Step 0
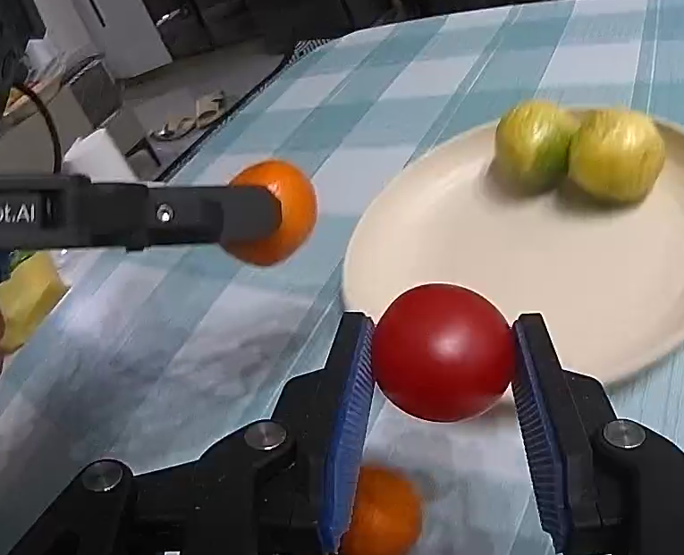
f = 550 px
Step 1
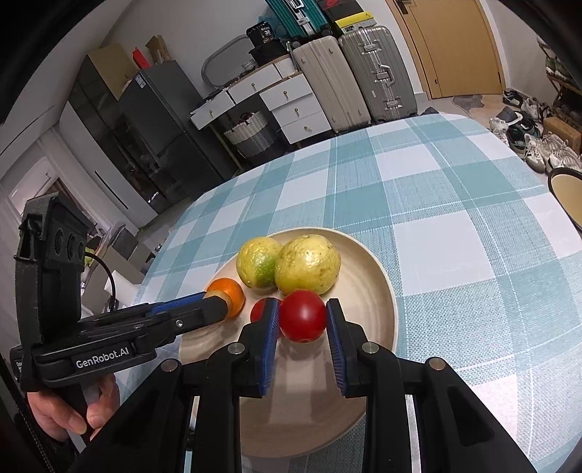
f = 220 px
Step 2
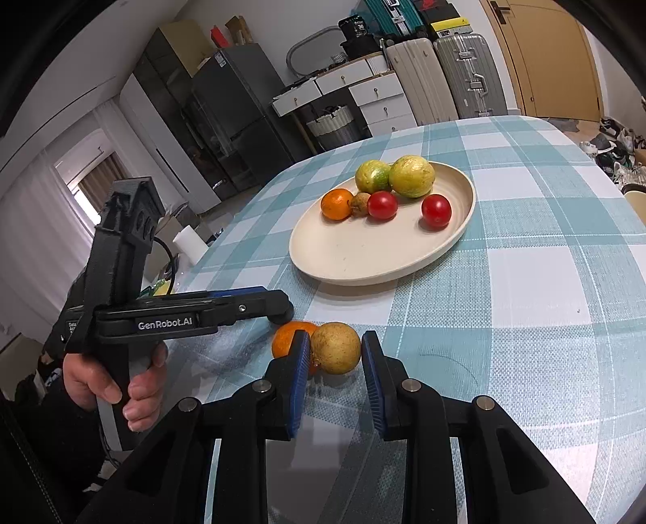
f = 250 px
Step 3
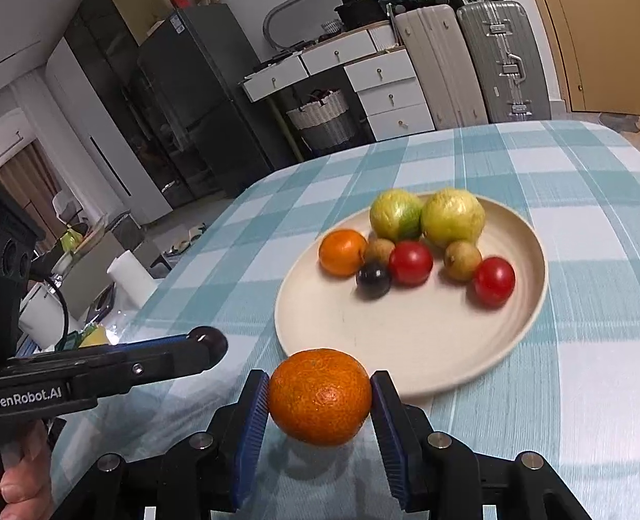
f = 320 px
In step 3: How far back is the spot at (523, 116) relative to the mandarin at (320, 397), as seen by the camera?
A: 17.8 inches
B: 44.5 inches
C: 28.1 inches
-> B
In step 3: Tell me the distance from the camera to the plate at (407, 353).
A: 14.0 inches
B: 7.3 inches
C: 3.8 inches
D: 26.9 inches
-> B
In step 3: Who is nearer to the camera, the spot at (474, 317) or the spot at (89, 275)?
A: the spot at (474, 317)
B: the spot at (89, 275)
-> A
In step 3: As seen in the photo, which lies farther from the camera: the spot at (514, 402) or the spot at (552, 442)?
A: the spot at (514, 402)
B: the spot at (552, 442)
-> A
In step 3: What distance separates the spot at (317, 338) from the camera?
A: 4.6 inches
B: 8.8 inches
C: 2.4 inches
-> B
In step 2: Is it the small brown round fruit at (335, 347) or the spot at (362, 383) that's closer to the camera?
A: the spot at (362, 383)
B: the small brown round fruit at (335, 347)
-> B
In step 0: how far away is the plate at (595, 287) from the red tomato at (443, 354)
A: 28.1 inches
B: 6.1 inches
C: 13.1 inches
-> B
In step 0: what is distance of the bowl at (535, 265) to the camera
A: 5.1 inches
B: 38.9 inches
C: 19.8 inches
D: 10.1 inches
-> D
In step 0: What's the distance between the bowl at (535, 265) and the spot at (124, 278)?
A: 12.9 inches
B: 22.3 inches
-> A
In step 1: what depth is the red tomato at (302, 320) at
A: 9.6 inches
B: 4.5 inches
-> B
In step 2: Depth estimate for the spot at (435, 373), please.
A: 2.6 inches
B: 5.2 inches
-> B
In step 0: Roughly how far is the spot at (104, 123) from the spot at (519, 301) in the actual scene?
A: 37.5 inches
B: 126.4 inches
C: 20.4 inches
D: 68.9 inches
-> D
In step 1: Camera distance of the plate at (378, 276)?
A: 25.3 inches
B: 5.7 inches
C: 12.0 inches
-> B
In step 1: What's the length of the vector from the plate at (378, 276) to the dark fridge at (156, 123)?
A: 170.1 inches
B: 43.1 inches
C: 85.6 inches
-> C
